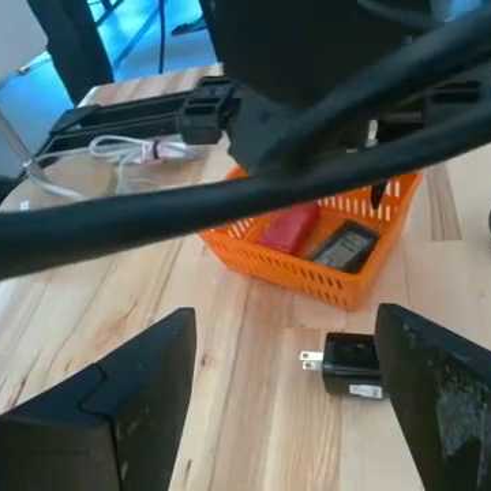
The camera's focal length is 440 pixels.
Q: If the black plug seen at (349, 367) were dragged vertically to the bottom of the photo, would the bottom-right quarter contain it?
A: Yes.
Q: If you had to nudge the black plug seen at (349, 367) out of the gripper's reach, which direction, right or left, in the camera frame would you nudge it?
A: Right.
